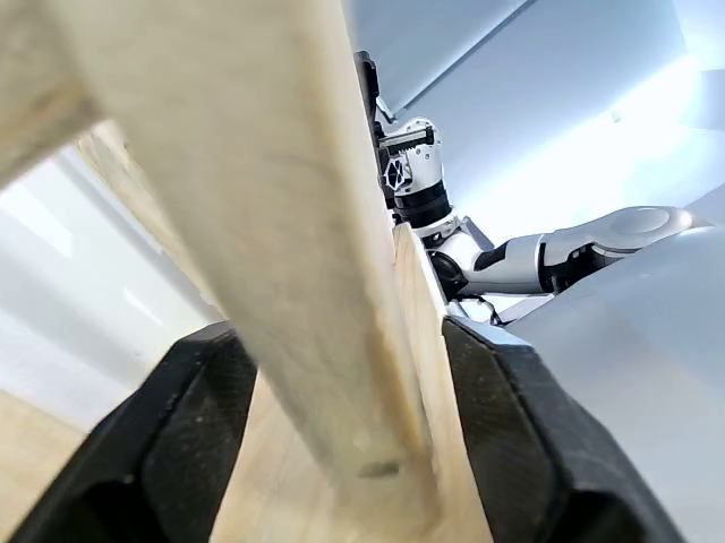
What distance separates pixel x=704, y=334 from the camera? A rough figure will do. The estimated depth of pixel x=704, y=334 from the camera is 17 centimetres.
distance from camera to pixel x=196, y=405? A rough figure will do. Looking through the camera, pixel x=196, y=405 is about 6 centimetres away.
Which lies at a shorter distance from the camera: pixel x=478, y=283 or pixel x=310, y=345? Weighing pixel x=478, y=283 against pixel x=310, y=345 for camera distance, the nearer is pixel x=310, y=345.
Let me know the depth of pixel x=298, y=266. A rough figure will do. Looking through the camera, pixel x=298, y=266 is about 6 centimetres away.
